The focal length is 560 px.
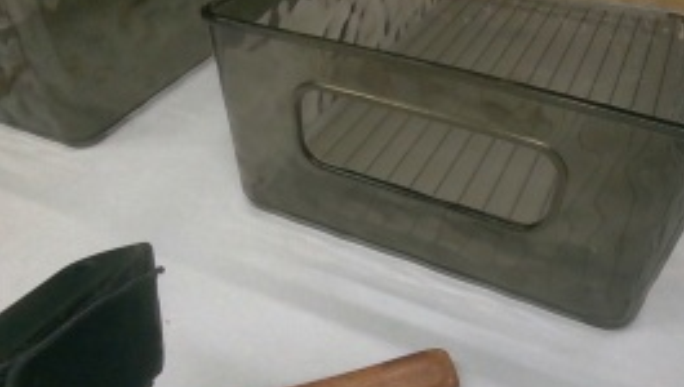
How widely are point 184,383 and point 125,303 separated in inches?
4.16

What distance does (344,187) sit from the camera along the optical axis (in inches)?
7.57

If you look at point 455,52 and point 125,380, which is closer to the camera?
point 125,380

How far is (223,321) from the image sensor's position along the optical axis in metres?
0.184

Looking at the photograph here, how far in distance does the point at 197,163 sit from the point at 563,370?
6.70 inches

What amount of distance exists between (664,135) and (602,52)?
20.6cm

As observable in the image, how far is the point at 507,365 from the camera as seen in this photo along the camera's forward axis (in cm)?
16.5

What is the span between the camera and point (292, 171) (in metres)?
0.201

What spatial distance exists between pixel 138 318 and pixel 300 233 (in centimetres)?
13.9

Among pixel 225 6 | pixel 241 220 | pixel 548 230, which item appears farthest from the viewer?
pixel 241 220

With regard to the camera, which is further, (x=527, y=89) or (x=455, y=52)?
(x=455, y=52)

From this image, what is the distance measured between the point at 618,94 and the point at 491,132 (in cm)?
16.3

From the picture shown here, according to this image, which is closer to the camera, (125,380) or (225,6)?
(125,380)

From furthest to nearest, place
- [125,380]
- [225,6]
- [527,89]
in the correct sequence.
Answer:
[225,6], [527,89], [125,380]

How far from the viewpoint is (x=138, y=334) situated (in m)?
0.075

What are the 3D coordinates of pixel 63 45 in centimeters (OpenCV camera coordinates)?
(-11.3, -6.0, 23.9)

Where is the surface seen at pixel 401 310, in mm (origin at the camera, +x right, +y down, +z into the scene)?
(20, 39, 183)

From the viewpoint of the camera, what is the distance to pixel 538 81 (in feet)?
0.955

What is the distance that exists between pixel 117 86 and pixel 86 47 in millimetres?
24

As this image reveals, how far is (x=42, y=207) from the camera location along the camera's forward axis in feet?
0.765

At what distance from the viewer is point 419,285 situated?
0.191m

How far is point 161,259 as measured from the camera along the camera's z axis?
208 mm

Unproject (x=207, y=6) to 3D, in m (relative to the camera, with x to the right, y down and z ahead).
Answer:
(-0.041, -0.058, 0.182)
